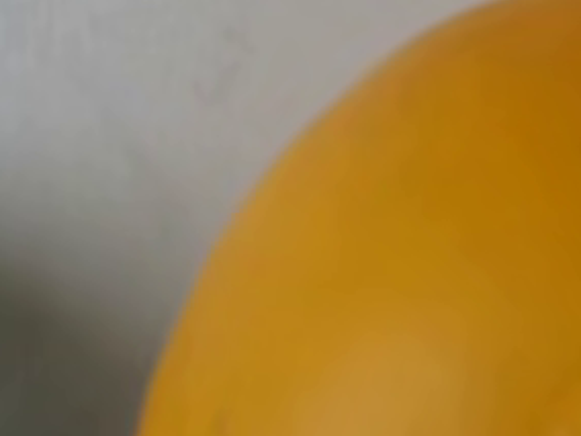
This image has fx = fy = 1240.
Query: the camera and the spot at pixel (72,150) less than 10 centimetres apart? (Y/N)
Result: N
Query: Please give distance of the spot at pixel (64,279) from the spot at pixel (72,150). [centimetres]
Result: 1.5 centimetres
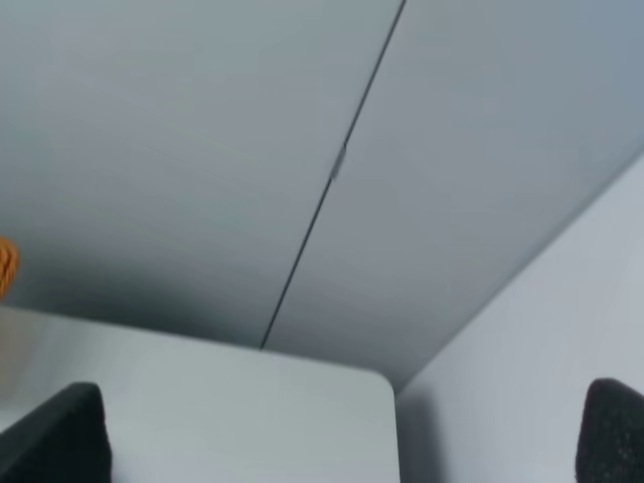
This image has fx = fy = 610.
Query: the camera and the spot at pixel (18,106) less than 100 centimetres apart? (Y/N)
Result: Y
Query: Please give distance of the spot at pixel (94,77) from the spot at pixel (315,50). [centimetres]
Result: 21.8 centimetres
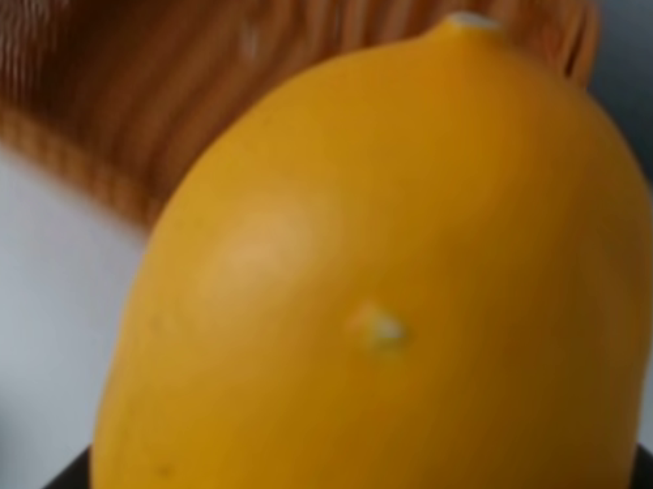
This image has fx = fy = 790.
Query: the camera and the spot at pixel (240,77) less than 61 centimetres apart? (Y/N)
Result: Y
Query: Please give distance of the spot at pixel (43,472) from the spot at pixel (80,291). [centimetres]
Result: 8.9 centimetres
